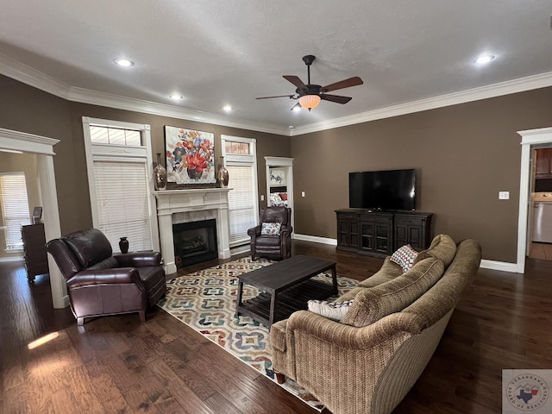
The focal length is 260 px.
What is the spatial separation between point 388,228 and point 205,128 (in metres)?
4.18

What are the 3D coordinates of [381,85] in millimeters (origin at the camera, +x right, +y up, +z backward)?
(1627, 1866, -4008)

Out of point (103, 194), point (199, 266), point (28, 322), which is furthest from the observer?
point (199, 266)

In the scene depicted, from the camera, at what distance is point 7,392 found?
78.8 inches

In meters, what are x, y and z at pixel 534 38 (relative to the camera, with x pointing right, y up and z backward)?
(2.72, 1.77, -2.74)

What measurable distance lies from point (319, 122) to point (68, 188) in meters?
5.13

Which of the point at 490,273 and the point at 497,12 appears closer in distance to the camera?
the point at 497,12

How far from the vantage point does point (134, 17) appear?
7.32ft

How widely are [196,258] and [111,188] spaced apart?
6.40ft

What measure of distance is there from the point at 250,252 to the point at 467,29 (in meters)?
4.85

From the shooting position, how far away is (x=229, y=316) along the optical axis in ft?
10.0

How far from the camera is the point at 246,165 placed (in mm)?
6168

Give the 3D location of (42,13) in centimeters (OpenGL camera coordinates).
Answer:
(-191, 159, -213)

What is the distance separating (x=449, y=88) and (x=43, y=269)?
24.6 ft

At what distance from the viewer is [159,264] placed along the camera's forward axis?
3635 millimetres

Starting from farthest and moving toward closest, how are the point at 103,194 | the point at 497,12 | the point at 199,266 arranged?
the point at 199,266, the point at 103,194, the point at 497,12

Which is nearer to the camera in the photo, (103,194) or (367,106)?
(103,194)

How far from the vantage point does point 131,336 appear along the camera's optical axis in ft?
8.93

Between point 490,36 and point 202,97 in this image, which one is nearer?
point 490,36

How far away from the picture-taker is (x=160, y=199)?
4582 millimetres

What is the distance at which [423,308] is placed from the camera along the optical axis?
1.33m

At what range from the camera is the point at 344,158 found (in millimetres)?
6125

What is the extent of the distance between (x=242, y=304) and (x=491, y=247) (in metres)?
4.29
